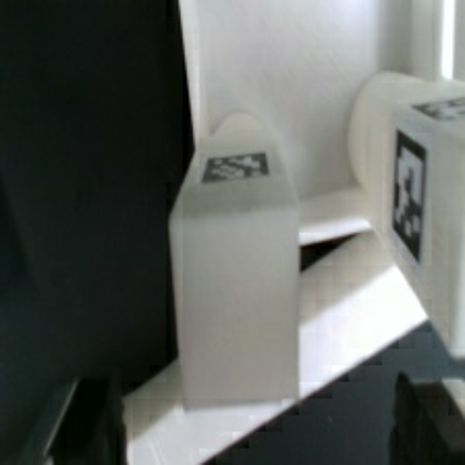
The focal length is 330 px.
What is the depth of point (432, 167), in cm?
9.2
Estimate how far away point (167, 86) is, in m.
0.157
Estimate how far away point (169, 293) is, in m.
0.177
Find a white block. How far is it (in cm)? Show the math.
Location: (235, 250)
Edges: (175, 271), (297, 271)
Apparent span = 297 - 175 = 122 px
Physical span ≈ 2.9 cm
Distance from the camera = focal length * physical span / apparent span = 330 * 2.9 / 122 = 7.8 cm
